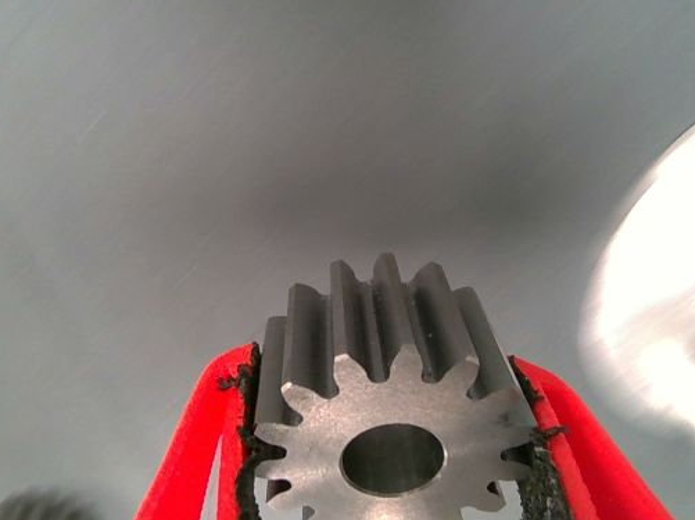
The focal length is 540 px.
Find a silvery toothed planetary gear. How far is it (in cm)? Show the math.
Location: (396, 409)
Endpoints: (259, 396), (526, 404)
Apparent size = √((526 - 259)² + (404 - 396)²) = 267 px
Actual size ≈ 3.8 cm
Distance = focal length × actual size / apparent size = 540 × 3.8 / 267 = 7.7 cm
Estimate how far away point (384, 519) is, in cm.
8.3
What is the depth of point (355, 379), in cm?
7.1
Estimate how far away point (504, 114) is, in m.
0.136
